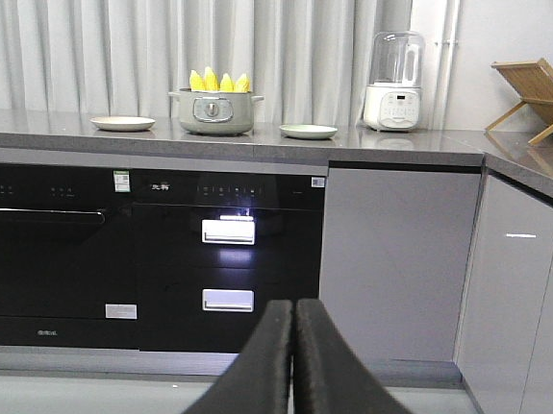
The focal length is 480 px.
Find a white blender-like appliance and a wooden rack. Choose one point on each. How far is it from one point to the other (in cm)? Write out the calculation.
White blender-like appliance: at (393, 88), depth ≈ 178.2 cm
Wooden rack: at (540, 88), depth ≈ 168.6 cm
Offset in the image plane ≈ 49.4 cm
Depth offset = 178.2 - 168.6 = 9.6 cm
Straight-line distance = √(offset in the image plane² + depth offset²) = √(49.4² + 9.6²) = 50.3 cm
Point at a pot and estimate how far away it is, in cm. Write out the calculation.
Pixel: (207, 112)
Edges: (213, 133), (216, 91)
Span in the image = √((216 - 213)² + (133 - 91)²) = 42 px
Real span ≈ 12.8 cm
Depth = focal length · real span / span in the image = 480 · 12.8 / 42 = 146.3 cm
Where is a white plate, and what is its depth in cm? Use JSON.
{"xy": [113, 124], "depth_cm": 149.3}
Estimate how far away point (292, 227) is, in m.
1.495
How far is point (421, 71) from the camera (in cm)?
180.7
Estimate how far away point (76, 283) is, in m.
1.533
